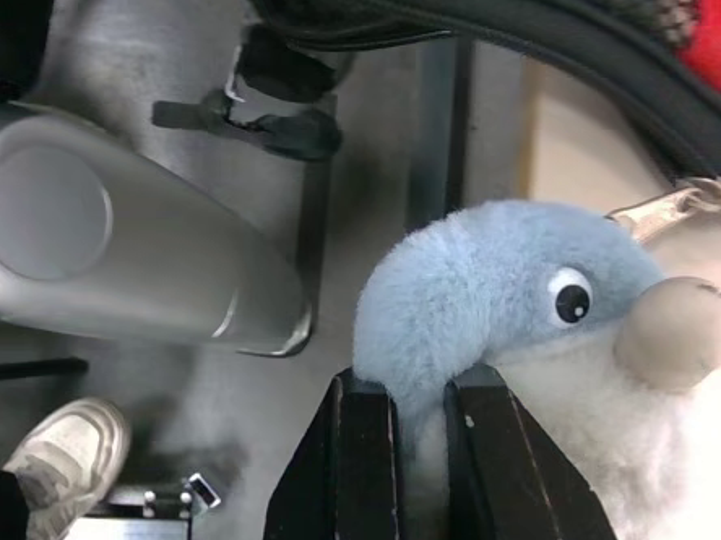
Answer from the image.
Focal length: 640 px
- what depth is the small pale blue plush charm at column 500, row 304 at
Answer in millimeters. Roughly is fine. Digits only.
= 97
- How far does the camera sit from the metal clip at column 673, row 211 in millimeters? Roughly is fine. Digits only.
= 154
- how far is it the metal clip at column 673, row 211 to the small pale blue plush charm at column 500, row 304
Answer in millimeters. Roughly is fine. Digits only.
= 79
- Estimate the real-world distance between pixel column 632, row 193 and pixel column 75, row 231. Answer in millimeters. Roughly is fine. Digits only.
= 196
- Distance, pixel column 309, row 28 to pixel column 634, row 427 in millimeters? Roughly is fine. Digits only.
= 145
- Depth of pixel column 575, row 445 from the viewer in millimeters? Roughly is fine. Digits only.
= 91
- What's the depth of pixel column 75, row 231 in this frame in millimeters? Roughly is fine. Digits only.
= 246
